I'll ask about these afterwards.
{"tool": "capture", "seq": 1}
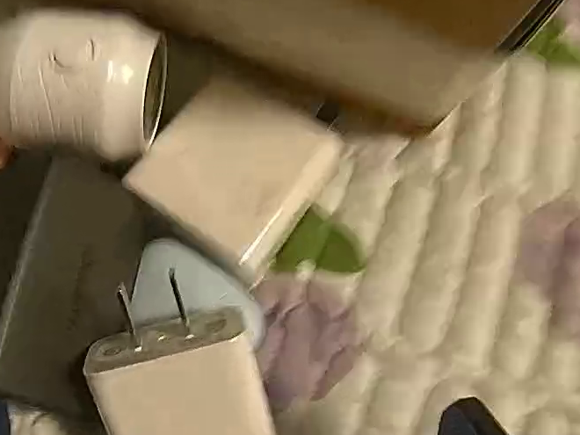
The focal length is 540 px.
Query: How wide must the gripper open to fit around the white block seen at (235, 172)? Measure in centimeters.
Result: roughly 4.8 cm
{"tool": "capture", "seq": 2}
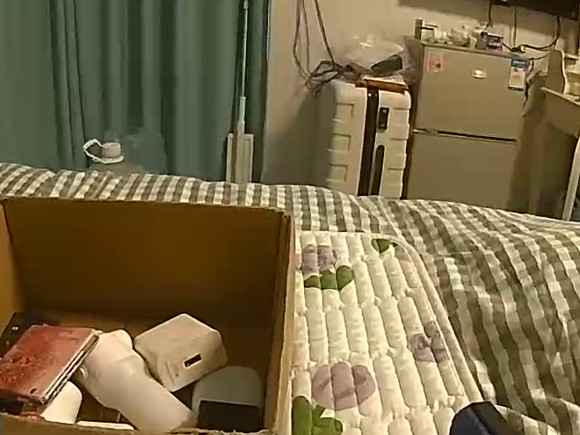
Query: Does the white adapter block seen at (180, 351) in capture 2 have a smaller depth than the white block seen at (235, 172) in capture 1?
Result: no
